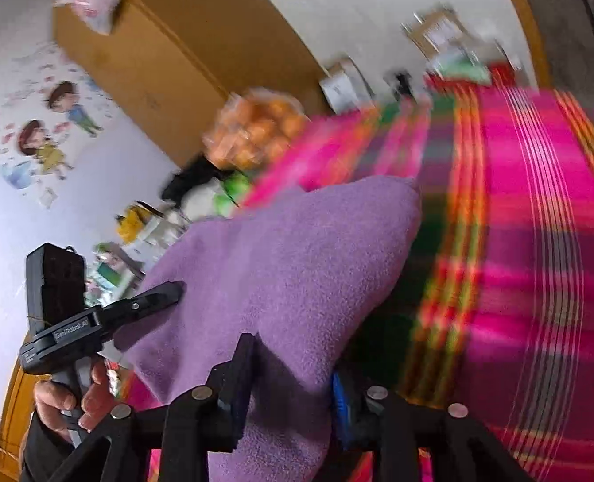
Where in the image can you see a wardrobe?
[150,48]

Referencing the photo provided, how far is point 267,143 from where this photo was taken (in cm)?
66.1

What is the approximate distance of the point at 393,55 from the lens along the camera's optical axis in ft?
2.938

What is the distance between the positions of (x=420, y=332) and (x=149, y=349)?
192mm

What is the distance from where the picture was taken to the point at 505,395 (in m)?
0.077

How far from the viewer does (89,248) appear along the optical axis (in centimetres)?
117.4

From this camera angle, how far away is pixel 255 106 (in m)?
0.623

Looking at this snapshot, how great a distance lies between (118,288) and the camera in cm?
95.1

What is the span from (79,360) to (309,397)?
221 millimetres

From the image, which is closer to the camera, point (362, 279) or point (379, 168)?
point (362, 279)

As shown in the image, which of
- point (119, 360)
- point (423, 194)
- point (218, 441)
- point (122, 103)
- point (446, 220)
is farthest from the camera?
point (122, 103)

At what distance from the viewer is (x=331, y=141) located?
34.3 centimetres

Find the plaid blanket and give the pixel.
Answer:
(535, 269)

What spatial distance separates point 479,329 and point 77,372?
0.303m

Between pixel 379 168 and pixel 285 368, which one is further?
pixel 379 168

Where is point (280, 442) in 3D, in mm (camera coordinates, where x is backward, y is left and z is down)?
(-84, 6, 77)

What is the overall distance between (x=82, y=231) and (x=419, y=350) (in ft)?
5.243

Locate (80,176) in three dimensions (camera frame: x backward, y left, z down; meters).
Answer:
(-1.108, 1.170, -0.391)

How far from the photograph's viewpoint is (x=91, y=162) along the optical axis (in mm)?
1144
